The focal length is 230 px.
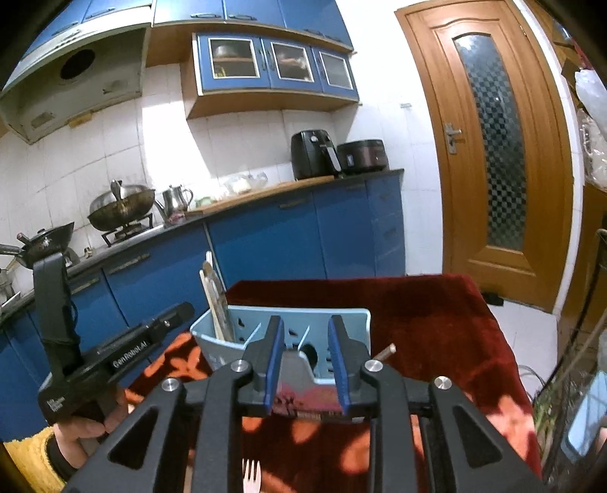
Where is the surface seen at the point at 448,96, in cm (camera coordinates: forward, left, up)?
(86.2, -81.1, 93.7)

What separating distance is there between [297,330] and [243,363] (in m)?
0.174

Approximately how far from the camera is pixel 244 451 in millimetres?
183

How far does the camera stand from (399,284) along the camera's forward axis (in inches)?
17.31

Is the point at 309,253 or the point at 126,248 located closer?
the point at 126,248

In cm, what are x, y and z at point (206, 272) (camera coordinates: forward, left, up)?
(26.6, 11.8, -1.1)

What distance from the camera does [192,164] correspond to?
105.0cm

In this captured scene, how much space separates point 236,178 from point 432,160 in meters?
1.144

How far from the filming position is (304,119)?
1.401 meters

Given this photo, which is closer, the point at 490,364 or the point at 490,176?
the point at 490,364

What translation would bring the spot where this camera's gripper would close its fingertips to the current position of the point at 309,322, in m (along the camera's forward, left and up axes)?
(0.111, -0.004, -0.026)

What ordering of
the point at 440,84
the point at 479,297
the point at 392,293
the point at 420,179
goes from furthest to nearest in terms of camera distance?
the point at 420,179, the point at 440,84, the point at 392,293, the point at 479,297

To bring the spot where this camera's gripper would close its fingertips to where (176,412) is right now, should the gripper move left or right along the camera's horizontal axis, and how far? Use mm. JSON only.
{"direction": "left", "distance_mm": 42}

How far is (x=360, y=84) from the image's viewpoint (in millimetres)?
1227

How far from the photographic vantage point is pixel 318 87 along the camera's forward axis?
3.506 feet

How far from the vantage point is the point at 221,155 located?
44.74 inches

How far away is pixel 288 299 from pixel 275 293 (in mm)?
44

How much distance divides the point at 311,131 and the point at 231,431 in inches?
51.40

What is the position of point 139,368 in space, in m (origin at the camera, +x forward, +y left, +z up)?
(0.608, 0.581, -0.370)

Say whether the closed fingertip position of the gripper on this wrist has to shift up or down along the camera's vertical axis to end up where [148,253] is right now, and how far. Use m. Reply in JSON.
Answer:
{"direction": "up", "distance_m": 0.065}

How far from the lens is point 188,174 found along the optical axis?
105.0cm

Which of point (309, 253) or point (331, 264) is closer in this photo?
point (309, 253)

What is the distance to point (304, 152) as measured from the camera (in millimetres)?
1145

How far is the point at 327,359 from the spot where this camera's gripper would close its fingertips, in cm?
14.7

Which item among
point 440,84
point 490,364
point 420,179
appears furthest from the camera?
point 420,179

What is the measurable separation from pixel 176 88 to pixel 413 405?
1.488 metres

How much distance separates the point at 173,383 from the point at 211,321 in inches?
8.57
